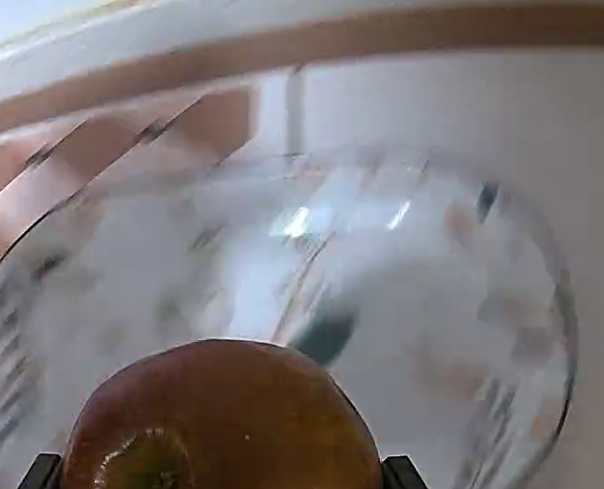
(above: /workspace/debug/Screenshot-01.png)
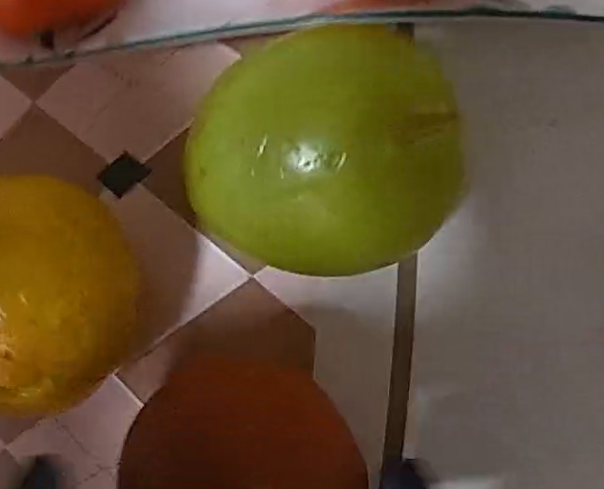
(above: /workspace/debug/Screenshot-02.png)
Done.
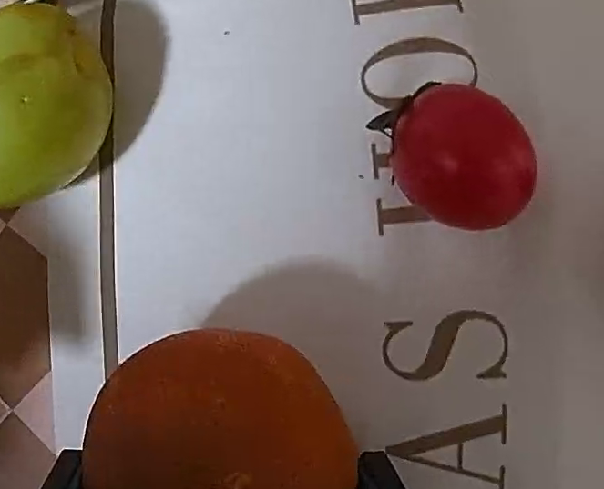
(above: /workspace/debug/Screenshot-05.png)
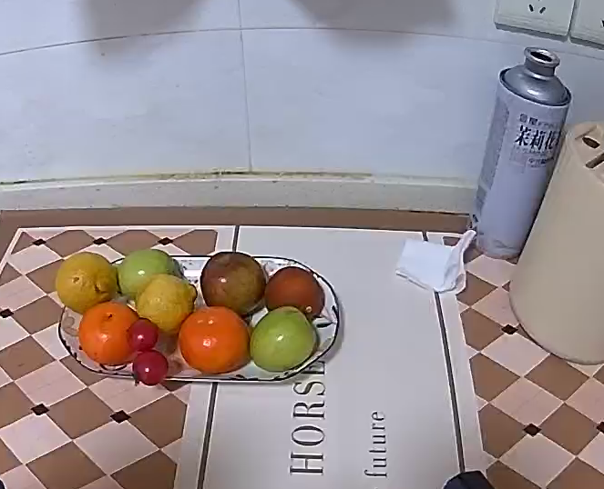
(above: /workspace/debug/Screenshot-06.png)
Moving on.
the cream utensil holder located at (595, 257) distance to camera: 46 cm
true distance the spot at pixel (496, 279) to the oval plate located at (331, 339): 23 cm
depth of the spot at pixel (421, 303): 59 cm
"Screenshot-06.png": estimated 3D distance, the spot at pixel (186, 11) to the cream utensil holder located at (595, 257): 46 cm
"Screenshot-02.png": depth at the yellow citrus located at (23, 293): 11 cm
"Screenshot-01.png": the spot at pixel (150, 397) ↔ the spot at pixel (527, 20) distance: 29 cm
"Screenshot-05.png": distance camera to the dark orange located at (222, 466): 9 cm
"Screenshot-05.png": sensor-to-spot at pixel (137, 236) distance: 15 cm
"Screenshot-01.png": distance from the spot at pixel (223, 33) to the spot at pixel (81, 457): 29 cm
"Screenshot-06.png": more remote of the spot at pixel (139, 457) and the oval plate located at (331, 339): The oval plate located at (331, 339)
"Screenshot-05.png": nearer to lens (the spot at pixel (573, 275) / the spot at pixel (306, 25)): The spot at pixel (573, 275)
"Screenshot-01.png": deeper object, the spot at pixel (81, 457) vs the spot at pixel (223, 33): The spot at pixel (223, 33)
